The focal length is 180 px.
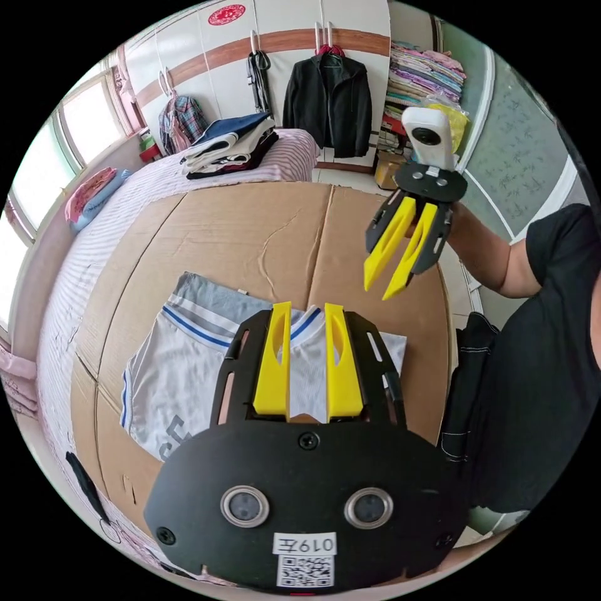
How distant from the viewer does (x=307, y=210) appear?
0.52 meters

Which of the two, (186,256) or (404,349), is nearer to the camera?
(404,349)

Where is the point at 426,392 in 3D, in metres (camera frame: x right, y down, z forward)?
(0.277, 0.200, 0.316)

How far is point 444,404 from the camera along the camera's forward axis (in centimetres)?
30.4

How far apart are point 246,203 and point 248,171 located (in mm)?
346

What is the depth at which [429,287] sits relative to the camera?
16.22 inches

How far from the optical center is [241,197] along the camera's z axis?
584 millimetres

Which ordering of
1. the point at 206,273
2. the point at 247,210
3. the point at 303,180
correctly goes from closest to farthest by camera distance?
the point at 206,273 → the point at 247,210 → the point at 303,180

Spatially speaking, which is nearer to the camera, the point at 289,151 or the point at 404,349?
the point at 404,349

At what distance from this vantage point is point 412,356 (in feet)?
1.14

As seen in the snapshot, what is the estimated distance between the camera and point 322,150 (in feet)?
5.91

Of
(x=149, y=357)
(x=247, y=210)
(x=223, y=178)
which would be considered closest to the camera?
(x=149, y=357)

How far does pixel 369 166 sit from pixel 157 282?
9.353 ft

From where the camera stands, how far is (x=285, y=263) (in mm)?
446

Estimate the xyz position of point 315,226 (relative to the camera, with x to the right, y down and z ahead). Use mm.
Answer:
(33, -230, 492)

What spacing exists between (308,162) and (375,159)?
1.67 m

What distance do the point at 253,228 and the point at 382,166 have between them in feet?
7.54

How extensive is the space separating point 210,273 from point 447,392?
0.70 metres

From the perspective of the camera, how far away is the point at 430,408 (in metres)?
0.30

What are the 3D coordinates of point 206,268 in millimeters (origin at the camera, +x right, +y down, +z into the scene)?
(-281, -104, 461)

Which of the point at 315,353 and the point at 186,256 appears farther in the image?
the point at 186,256

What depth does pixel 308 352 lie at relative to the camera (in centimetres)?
34.2

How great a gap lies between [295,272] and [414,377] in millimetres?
376
